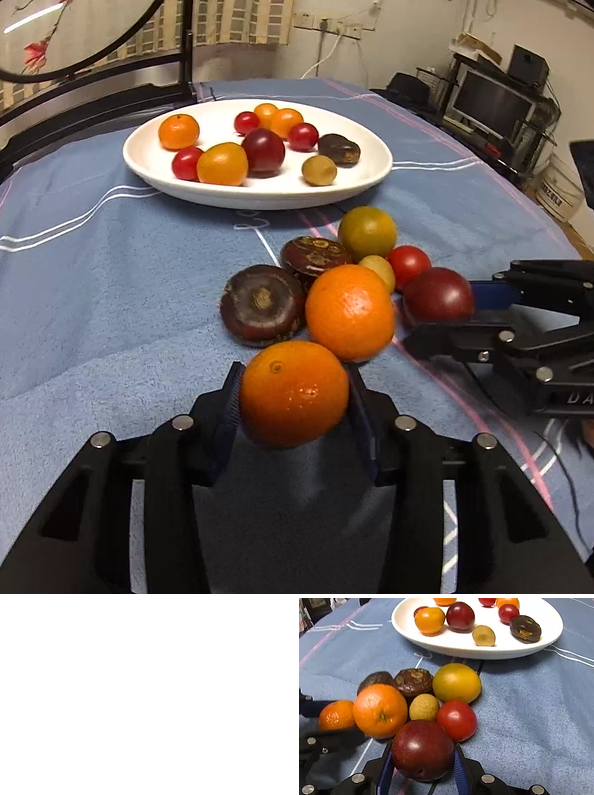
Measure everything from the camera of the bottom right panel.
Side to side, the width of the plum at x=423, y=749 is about thirty-nine millimetres.
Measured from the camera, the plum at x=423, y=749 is ninety-five millimetres away.
